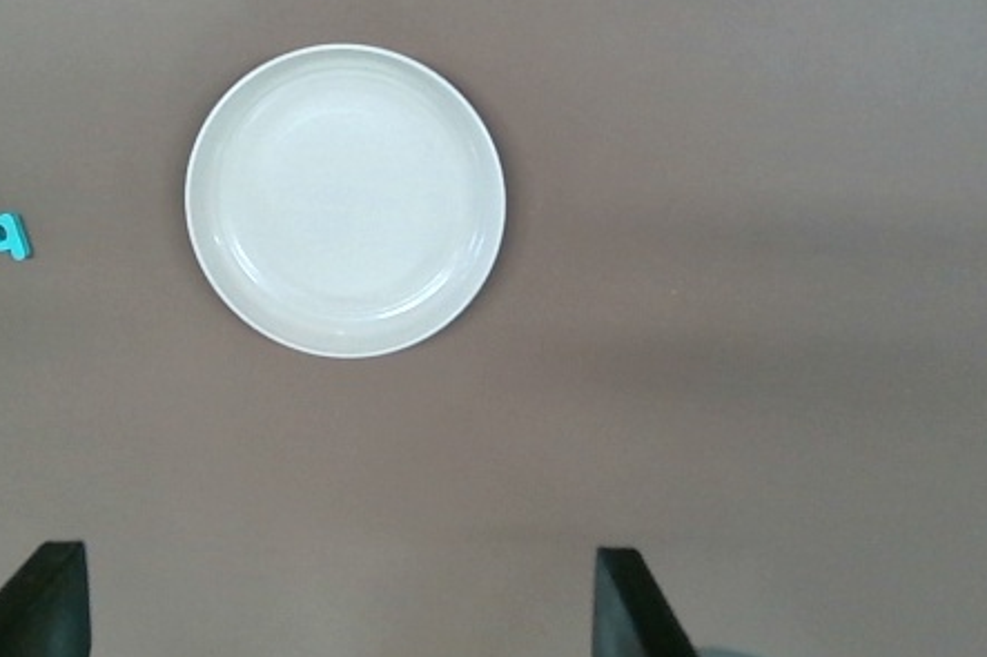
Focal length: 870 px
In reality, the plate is 200 mm wide.
